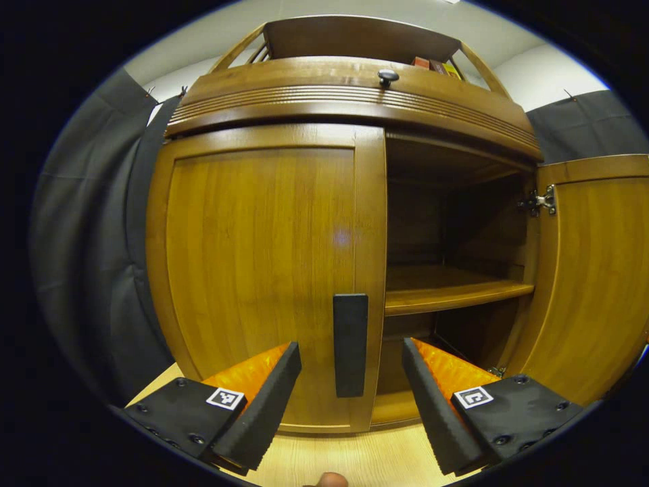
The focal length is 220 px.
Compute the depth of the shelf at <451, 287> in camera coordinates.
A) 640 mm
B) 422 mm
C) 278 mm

C) 278 mm

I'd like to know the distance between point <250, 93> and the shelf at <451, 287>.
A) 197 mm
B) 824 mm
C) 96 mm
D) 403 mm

D) 403 mm

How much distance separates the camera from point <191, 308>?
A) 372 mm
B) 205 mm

B) 205 mm

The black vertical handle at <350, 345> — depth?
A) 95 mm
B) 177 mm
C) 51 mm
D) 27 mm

B) 177 mm

